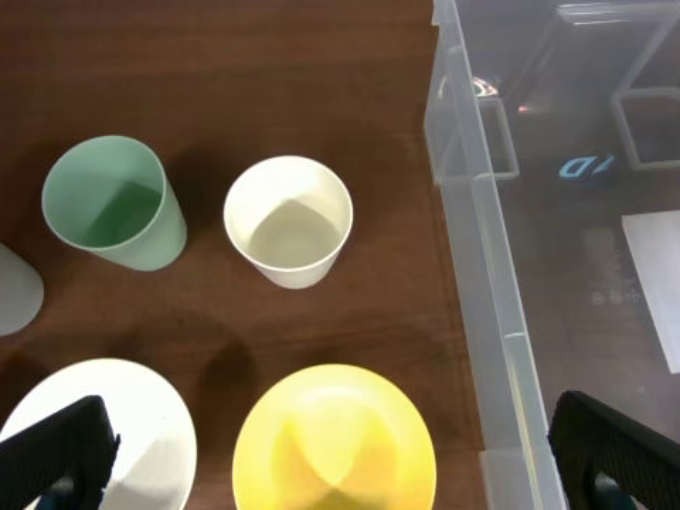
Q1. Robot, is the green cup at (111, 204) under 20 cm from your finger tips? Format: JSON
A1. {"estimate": false}

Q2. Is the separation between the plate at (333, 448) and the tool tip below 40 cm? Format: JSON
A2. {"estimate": true}

